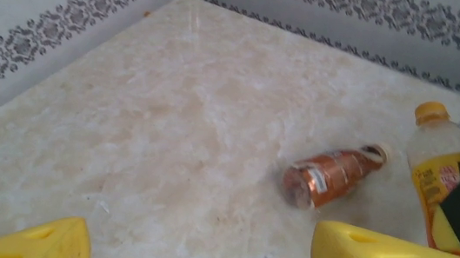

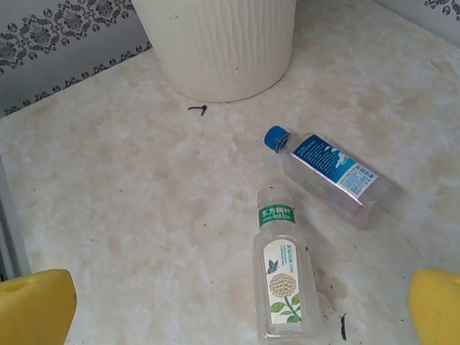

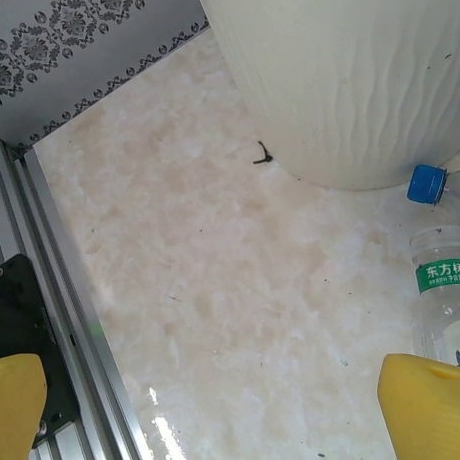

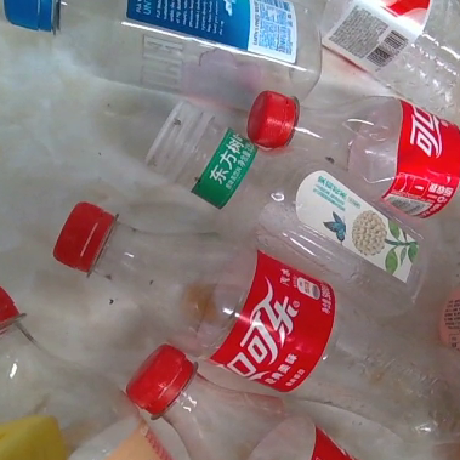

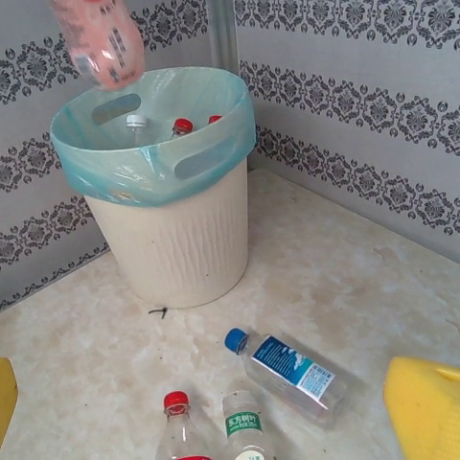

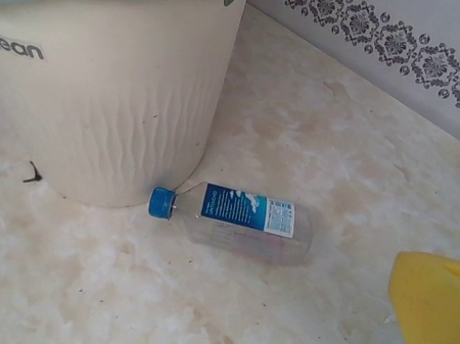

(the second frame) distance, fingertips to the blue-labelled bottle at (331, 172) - 30.4cm
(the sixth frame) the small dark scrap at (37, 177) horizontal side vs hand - left
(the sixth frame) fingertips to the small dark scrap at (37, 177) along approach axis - 31.8cm
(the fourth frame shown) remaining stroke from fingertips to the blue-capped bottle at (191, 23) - 19.6cm
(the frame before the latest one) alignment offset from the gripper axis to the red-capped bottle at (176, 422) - 2.5cm left and 31.2cm down
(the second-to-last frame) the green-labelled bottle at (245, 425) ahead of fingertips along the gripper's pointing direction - 21.0cm
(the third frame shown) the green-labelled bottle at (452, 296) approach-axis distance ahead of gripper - 14.7cm
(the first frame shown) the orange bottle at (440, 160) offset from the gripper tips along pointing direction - 19.7cm
